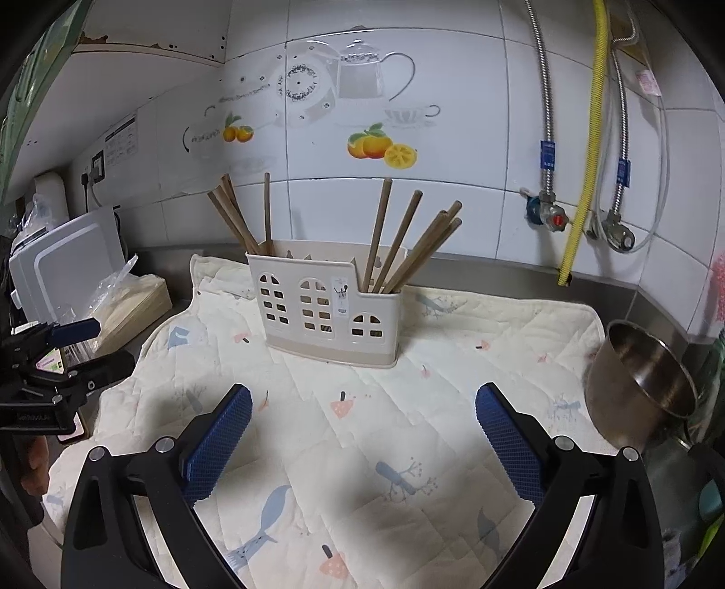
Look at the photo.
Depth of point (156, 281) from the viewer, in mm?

Approximately 476 millimetres.

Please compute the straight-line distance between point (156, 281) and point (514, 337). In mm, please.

Approximately 687 millimetres.

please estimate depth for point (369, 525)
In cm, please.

Approximately 18.0 centimetres.

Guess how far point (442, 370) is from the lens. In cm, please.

Approximately 35.0 centimetres.

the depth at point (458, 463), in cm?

Approximately 22.9 centimetres.

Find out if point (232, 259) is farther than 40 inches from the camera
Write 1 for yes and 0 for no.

0

